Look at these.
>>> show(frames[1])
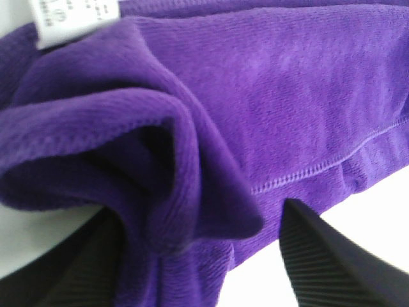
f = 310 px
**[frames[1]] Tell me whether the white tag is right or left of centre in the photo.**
left

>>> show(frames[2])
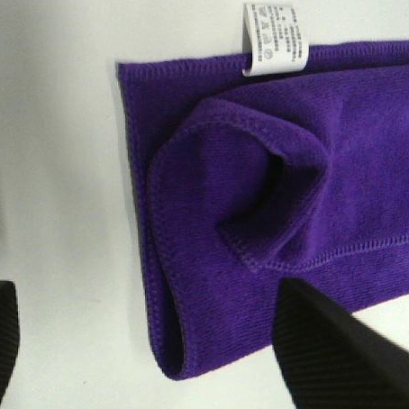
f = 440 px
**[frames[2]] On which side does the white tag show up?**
right

